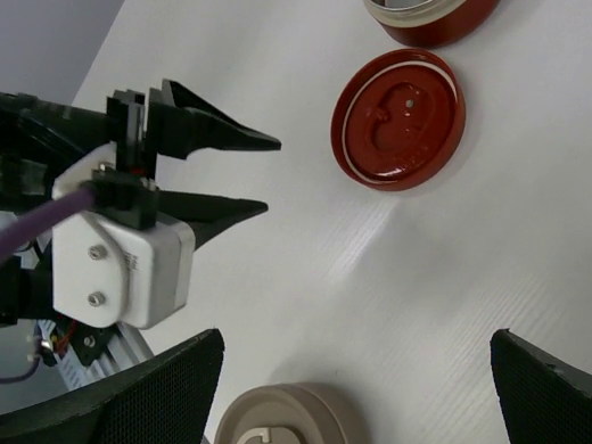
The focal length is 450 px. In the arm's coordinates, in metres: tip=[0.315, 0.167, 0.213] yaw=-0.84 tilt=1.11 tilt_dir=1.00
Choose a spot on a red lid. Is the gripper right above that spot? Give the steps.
Red lid: pixel (399, 124)
Spot straight below the gripper: (484, 346)
Error right in the picture ~ -0.060 m
Error up in the picture ~ 0.183 m
Picture right, in the arm's axes = (cos(yaw), sin(yaw)) = (cos(-0.84), sin(-0.84)) = (0.667, -0.745)
Picture up, in the arm's axes = (-sin(yaw), cos(yaw)) = (0.745, 0.667)
Move = error right * picture right + error up * picture up = -0.060 * (0.667, -0.745) + 0.183 * (0.745, 0.667) = (0.096, 0.167) m
Target = tip + move = (0.315, 0.167) + (0.096, 0.167) = (0.411, 0.334) m
Length of the move = sqrt(0.096**2 + 0.167**2) = 0.193 m
Lined up (within 0.02 m)? 0.193 >= 0.02, so no
